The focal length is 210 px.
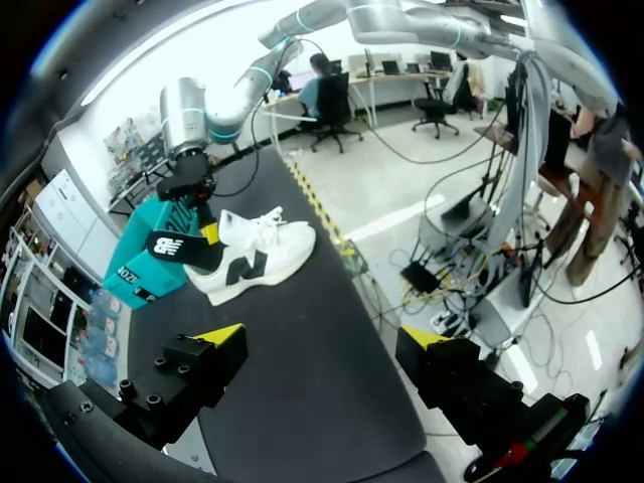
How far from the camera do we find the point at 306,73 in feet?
7.281

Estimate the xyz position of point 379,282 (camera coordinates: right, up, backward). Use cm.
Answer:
(31.0, -19.1, -111.3)

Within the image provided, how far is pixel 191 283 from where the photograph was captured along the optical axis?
1.624ft

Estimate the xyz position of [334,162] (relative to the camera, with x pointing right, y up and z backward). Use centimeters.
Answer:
(13.2, 92.9, -221.0)

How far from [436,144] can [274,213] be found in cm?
256.3

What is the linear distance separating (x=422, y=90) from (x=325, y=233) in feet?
13.974

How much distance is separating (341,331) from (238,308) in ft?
0.733

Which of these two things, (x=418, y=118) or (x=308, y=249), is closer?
(x=308, y=249)

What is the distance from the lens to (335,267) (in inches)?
16.88

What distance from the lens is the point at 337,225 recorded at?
1580 mm

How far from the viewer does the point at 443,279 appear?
97.6 cm

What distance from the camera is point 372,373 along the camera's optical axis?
0.284 meters

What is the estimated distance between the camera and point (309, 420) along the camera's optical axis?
0.828ft

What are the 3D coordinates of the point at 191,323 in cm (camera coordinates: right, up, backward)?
(-31.1, -18.2, -41.2)

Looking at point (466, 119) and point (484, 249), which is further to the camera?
point (466, 119)

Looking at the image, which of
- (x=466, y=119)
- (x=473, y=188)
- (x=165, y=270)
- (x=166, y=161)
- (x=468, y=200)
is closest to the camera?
(x=165, y=270)

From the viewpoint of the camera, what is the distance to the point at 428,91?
6.975 feet

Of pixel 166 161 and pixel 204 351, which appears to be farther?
pixel 166 161

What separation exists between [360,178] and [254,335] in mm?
1824

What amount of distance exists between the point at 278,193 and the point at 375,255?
2.808 feet

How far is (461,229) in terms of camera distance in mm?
885

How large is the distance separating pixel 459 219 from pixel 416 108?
3.548m

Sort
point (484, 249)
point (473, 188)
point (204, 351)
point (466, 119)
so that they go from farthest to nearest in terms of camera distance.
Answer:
point (466, 119), point (473, 188), point (484, 249), point (204, 351)
